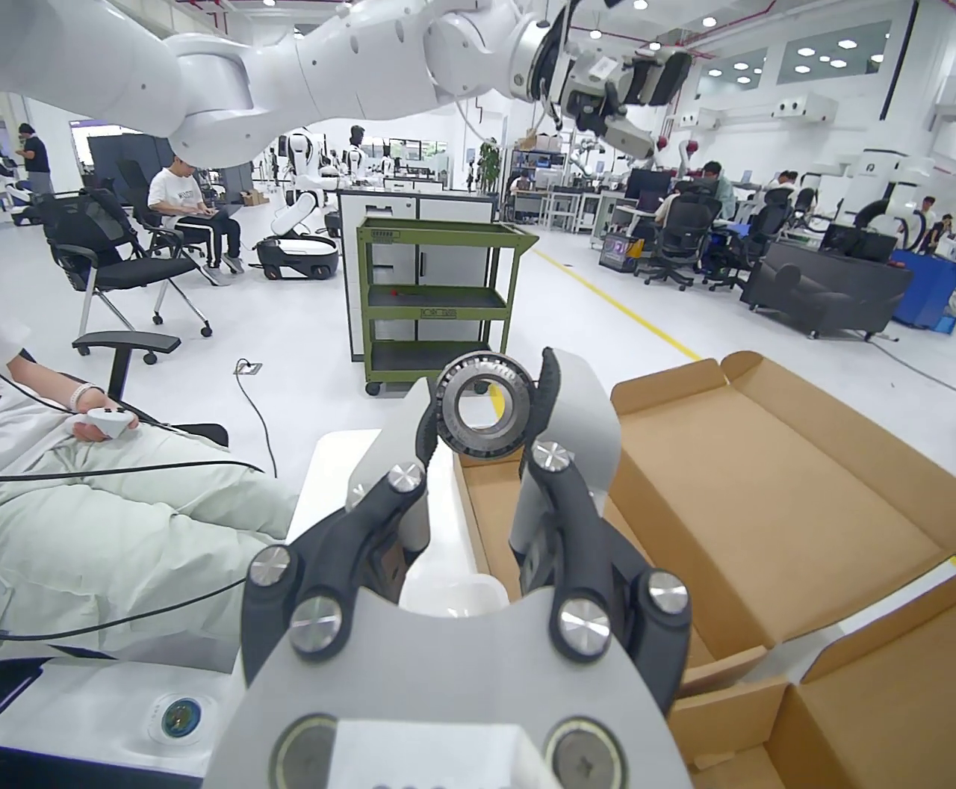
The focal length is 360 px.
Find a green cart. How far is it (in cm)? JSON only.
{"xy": [390, 360], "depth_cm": 173.4}
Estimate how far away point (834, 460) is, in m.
0.371
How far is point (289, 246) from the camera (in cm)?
306.6
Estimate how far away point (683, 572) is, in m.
0.352
